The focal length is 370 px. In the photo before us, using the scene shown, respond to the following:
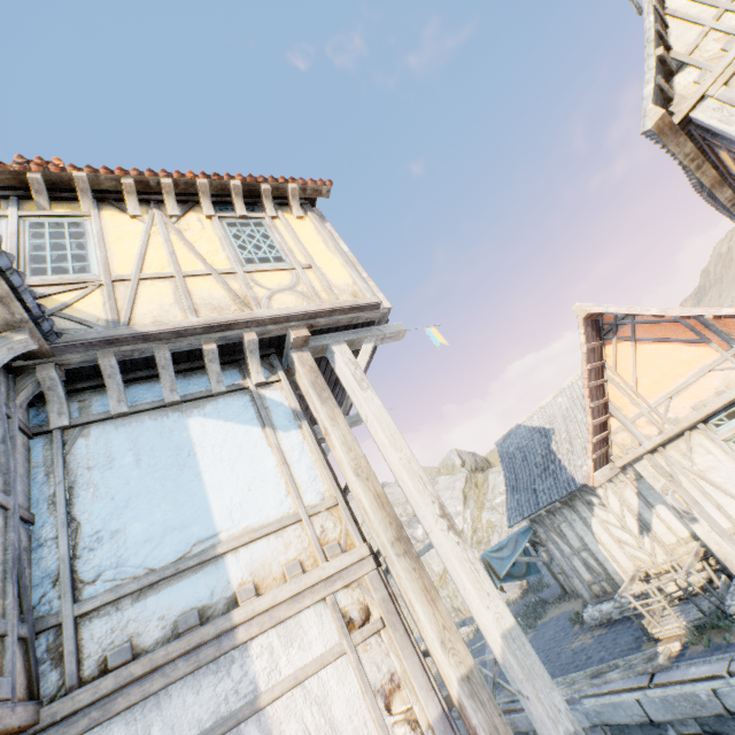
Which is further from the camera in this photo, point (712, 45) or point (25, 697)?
point (712, 45)

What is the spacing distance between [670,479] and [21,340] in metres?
10.9

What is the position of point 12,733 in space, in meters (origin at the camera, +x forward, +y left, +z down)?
(2.29, 2.21, 2.27)

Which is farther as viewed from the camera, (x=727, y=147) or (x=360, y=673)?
(x=727, y=147)

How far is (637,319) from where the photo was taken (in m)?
7.97

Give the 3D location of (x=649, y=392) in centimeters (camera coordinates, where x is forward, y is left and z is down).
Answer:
(791, -607, 53)

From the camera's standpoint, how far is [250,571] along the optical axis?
3.42 m

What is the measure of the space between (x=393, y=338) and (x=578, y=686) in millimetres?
8735

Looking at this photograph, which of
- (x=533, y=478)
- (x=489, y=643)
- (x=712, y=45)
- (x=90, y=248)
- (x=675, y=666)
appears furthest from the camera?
(x=533, y=478)

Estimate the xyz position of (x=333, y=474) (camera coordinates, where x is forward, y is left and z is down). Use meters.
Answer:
(4.30, 0.40, 1.26)

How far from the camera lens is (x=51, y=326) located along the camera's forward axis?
141 inches

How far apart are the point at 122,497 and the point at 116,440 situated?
65 centimetres

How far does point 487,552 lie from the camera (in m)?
15.1

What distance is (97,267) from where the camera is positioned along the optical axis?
180 inches

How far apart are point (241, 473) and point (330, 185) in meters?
5.56

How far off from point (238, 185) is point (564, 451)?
1237 centimetres

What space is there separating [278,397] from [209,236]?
2.84m

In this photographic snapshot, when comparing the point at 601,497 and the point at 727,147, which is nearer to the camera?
the point at 727,147

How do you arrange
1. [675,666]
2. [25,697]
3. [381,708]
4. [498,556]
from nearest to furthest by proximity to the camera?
[25,697] → [381,708] → [675,666] → [498,556]

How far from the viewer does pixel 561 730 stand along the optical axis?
3.12 metres

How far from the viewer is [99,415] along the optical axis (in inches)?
155

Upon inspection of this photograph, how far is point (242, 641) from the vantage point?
3.04m

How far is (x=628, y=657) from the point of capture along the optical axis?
8188mm
